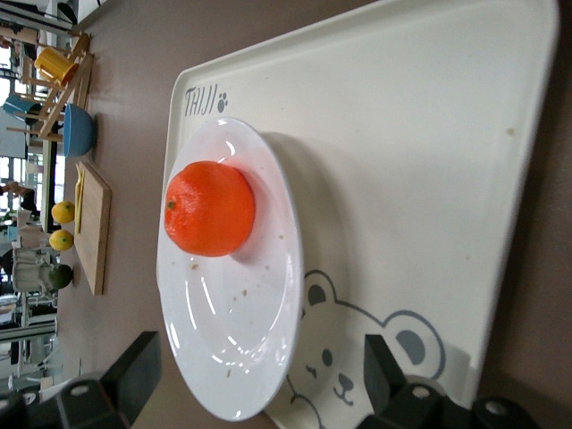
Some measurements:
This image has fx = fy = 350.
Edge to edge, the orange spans 6.6 centimeters.
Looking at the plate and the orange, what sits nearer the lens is the orange.
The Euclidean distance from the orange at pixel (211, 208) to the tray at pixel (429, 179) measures 14.5 centimeters.
